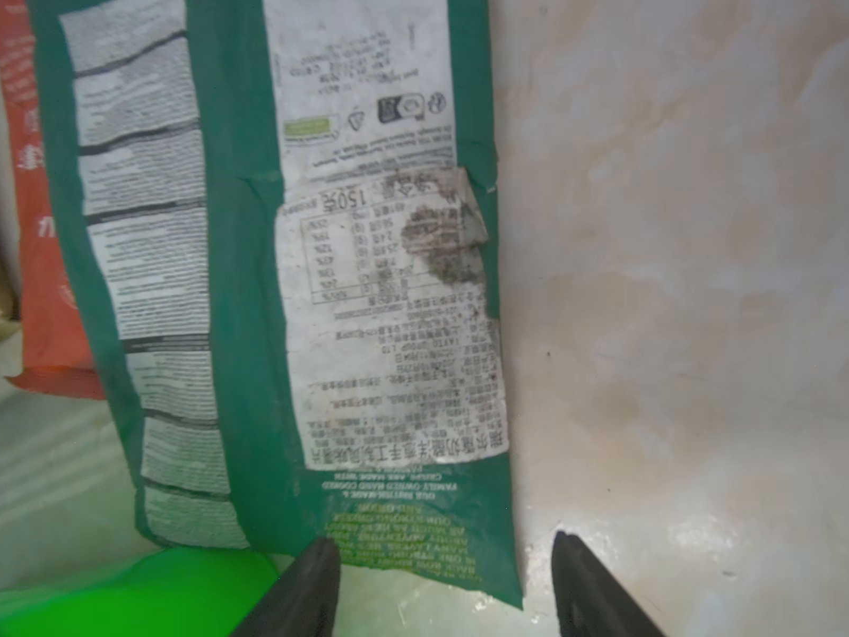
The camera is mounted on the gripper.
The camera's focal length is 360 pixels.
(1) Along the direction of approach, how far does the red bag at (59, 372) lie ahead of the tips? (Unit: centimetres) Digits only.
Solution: 9.1
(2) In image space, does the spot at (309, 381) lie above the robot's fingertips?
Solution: yes
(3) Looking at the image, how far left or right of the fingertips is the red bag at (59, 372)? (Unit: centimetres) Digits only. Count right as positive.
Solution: -19.9
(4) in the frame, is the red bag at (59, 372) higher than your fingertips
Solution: yes
